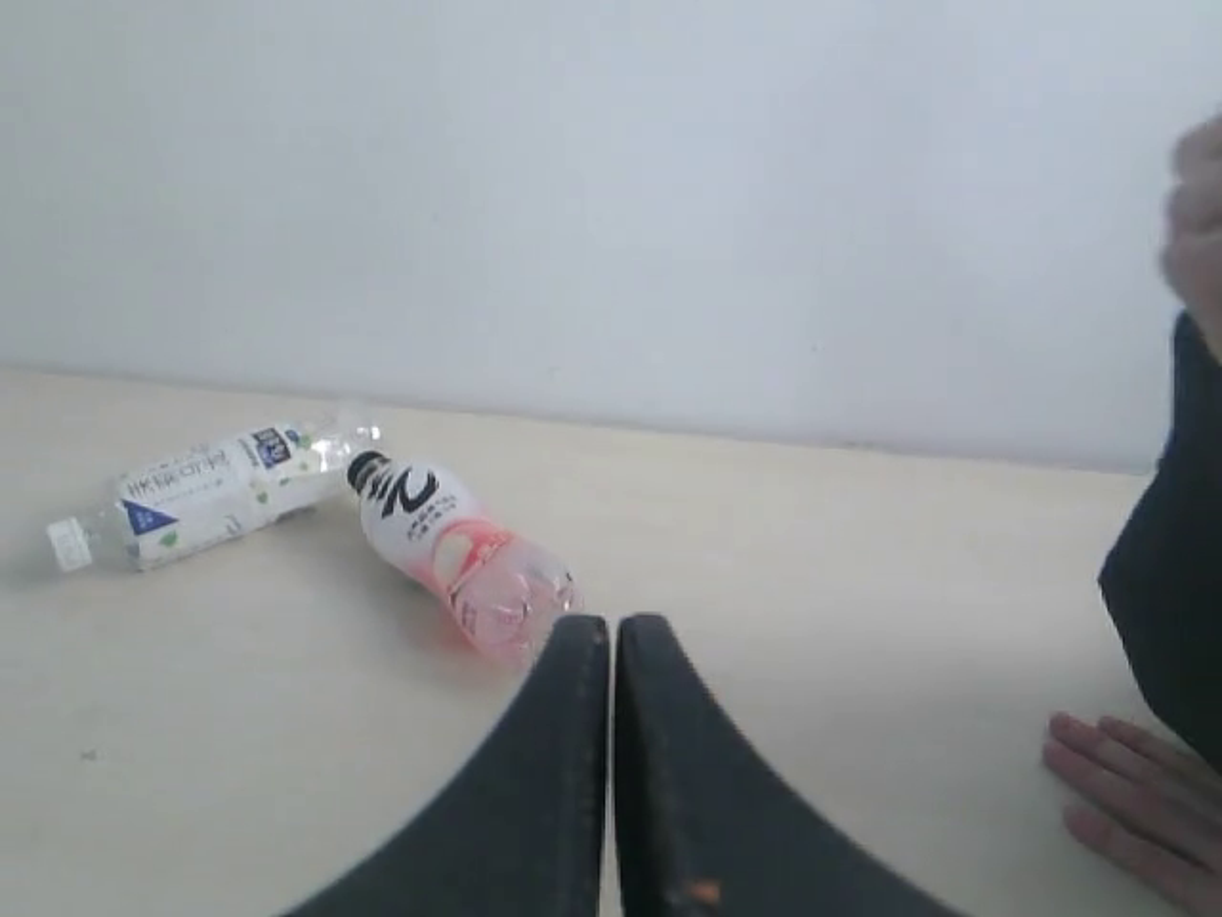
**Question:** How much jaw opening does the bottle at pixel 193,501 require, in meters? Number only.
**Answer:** 0.065

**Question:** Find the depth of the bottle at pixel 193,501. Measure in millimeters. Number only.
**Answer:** 597

